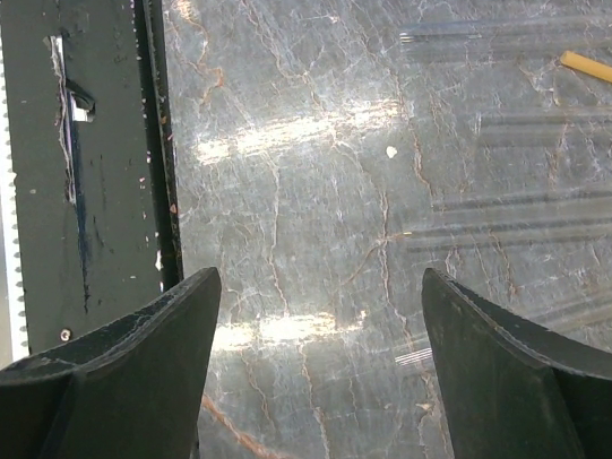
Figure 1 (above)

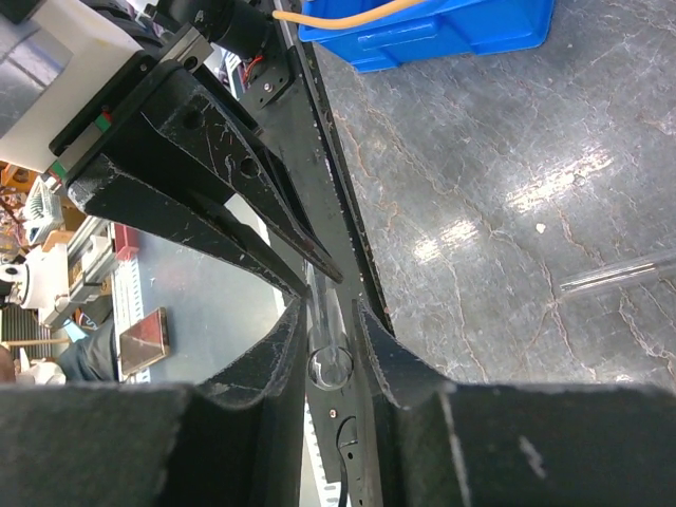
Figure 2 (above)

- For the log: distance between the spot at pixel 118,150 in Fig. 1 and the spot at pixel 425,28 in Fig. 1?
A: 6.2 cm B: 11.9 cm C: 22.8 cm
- C
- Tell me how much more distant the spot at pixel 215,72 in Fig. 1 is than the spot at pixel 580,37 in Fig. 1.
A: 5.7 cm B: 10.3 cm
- A
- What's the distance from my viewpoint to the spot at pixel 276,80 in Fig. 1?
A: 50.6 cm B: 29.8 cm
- B
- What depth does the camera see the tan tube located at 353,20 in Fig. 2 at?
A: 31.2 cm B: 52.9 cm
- A
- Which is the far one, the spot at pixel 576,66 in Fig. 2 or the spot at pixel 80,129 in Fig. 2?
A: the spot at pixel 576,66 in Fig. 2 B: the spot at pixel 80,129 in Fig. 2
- A
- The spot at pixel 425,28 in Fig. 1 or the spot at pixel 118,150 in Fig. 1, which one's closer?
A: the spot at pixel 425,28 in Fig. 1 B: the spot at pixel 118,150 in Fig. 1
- A
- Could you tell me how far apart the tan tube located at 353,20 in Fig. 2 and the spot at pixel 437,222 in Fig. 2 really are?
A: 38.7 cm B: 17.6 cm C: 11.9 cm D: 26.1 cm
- B
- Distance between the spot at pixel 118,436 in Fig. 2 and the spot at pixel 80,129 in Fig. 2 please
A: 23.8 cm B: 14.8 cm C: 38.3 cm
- B
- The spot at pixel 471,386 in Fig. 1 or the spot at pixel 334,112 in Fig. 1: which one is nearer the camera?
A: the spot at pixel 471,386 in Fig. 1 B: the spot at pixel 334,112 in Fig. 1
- A
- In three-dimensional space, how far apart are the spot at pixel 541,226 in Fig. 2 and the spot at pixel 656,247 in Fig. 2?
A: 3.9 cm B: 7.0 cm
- B
